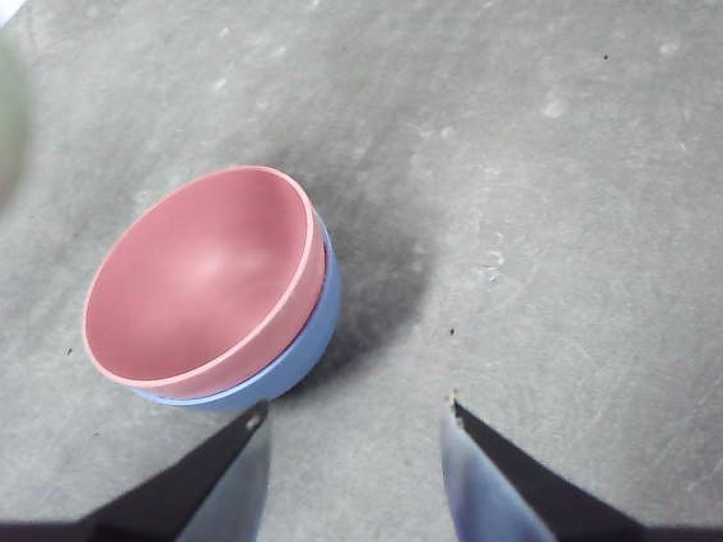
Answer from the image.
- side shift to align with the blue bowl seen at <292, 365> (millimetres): left by 36
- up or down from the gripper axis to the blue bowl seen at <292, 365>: down
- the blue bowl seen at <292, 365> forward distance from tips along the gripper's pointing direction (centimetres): 17.3
